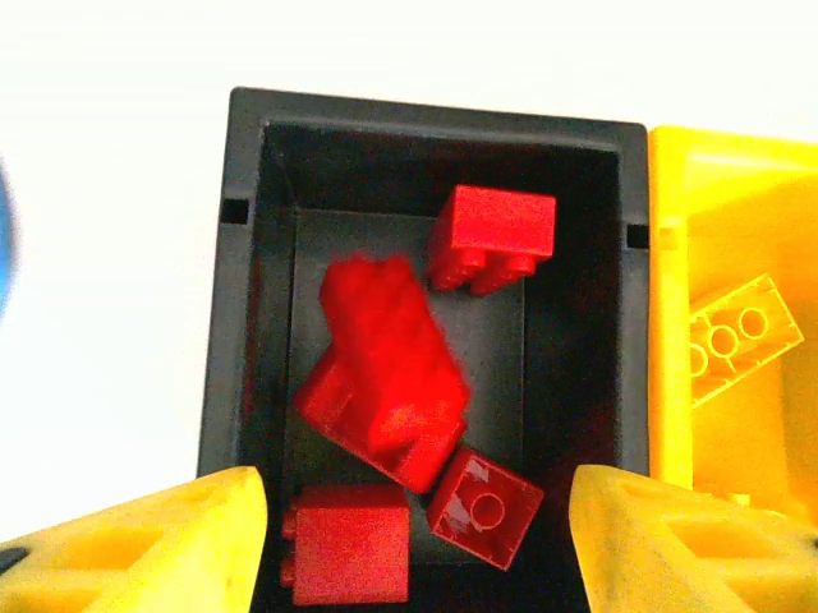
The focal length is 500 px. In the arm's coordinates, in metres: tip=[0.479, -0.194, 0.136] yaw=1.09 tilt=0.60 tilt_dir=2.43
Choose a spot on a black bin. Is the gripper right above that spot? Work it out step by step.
Black bin: at (334, 178)
Spot straight below the gripper: (384, 440)
Offset right in the image ≈ -0.017 m
Offset up in the image ≈ 0.089 m
Image right, in the arm's axes = (cos(yaw), sin(yaw)) = (cos(1.09), sin(1.09)) = (0.462, 0.887)
Image up, in the arm's axes = (-sin(yaw), cos(yaw)) = (-0.887, 0.462)
Move = offset right × image right + offset up × image up = -0.017 × (0.462, 0.887) + 0.089 × (-0.887, 0.462) = (-0.087, 0.026) m
Goal = tip + move = (0.479, -0.194) + (-0.087, 0.026) = (0.392, -0.168) m
Distance to move = √((-0.087)² + 0.026²) = 0.091 m
Lined up (within 0.02 m)? 0.091 ≥ 0.02, so no
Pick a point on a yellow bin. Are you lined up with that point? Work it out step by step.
Yellow bin: at (734, 198)
Spot straight below the gripper: (384, 440)
Offset right in the image ≈ 0.123 m
Offset up in the image ≈ 0.081 m
Image right, in the arm's axes = (cos(yaw), sin(yaw)) = (cos(1.09), sin(1.09)) = (0.462, 0.887)
Image up, in the arm's axes = (-sin(yaw), cos(yaw)) = (-0.887, 0.462)
Move = offset right × image right + offset up × image up = 0.123 × (0.462, 0.887) + 0.081 × (-0.887, 0.462) = (-0.015, 0.147) m
Goal = tip + move = (0.479, -0.194) + (-0.015, 0.147) = (0.464, -0.047) m
Distance to move = √((-0.015)² + 0.147²) = 0.148 m
Lined up (within 0.02 m)? 0.148 ≥ 0.02, so no
